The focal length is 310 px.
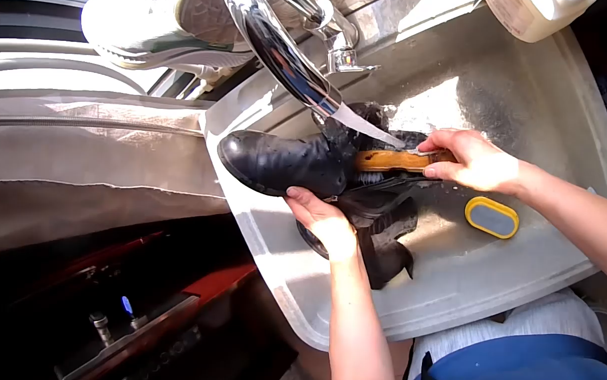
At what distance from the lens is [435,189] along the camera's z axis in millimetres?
592

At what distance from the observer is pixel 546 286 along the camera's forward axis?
36.1 centimetres

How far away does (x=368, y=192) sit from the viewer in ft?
1.263

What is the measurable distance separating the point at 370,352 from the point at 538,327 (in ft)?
0.950

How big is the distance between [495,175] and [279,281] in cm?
45.4

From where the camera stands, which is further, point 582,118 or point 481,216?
point 481,216

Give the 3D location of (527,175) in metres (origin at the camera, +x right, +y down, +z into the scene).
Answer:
(0.235, -0.016, 0.264)

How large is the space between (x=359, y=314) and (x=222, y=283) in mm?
309

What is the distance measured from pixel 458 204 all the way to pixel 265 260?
41.3 cm

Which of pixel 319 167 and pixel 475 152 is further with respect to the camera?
pixel 319 167

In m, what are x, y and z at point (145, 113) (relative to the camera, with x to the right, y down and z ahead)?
(-0.294, -0.132, 0.493)

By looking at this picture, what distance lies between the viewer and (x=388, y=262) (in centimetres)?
60.4

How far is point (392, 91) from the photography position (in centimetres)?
60.0

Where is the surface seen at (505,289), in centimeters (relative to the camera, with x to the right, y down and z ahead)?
(32.8, 17.3, 41.3)

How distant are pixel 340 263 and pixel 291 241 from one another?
10.48 inches

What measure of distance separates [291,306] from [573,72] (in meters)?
0.658

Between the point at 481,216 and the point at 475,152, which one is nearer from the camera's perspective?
the point at 475,152

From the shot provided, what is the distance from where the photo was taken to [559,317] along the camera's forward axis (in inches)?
13.88

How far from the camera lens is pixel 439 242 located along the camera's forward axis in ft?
2.050

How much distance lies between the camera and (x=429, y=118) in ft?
1.945

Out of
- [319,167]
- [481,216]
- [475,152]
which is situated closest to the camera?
[475,152]

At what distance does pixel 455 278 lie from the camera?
0.529m

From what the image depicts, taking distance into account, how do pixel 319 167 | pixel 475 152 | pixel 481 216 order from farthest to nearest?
pixel 481 216
pixel 319 167
pixel 475 152
